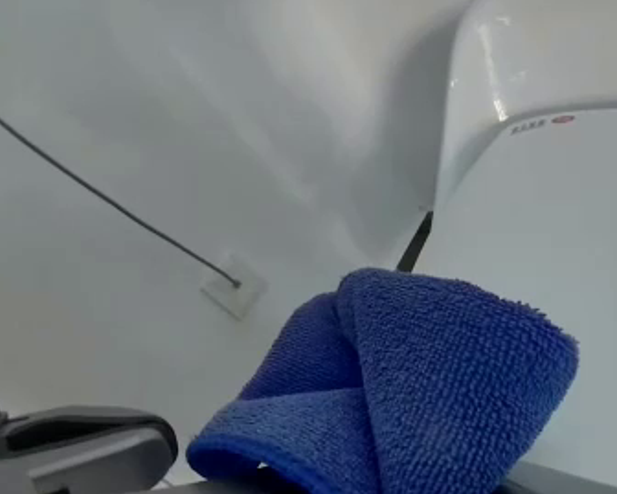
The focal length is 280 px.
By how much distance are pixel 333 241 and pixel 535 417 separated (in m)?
0.65

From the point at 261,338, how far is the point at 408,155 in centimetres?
65.1

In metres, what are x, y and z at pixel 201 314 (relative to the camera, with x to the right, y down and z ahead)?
(-0.196, 0.113, 0.503)

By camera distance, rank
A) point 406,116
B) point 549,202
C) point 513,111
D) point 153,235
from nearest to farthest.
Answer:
1. point 549,202
2. point 513,111
3. point 153,235
4. point 406,116

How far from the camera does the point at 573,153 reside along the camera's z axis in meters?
0.16

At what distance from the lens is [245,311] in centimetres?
54.5

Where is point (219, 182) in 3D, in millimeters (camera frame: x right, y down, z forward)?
(-165, -119, 542)

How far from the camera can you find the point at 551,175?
164 mm

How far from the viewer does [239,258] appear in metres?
0.55

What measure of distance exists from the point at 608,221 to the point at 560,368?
0.15m

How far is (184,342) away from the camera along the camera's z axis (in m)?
0.48

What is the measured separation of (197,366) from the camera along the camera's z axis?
1.607 ft

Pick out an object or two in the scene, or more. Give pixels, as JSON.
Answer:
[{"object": "blue cloth", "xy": [404, 403]}]

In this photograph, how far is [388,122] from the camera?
30.36 inches

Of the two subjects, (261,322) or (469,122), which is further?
(261,322)

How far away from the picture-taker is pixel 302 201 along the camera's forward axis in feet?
2.11
